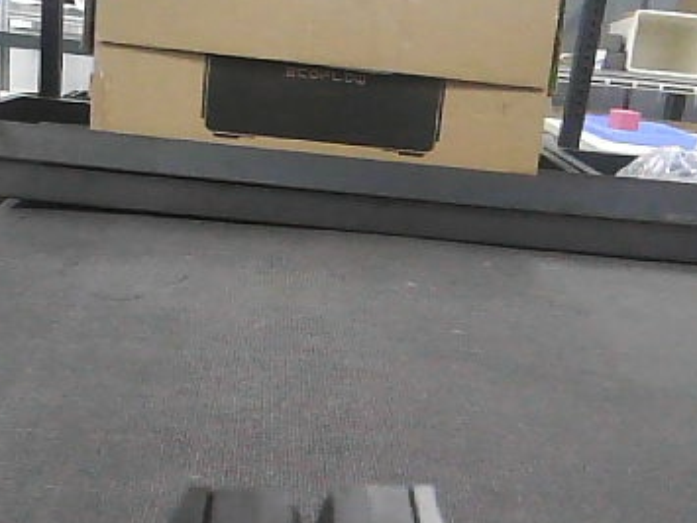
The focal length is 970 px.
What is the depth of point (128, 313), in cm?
68.2
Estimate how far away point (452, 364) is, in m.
0.65
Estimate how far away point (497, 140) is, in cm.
96.0
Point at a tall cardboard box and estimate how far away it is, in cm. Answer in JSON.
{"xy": [260, 34], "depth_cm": 92.4}
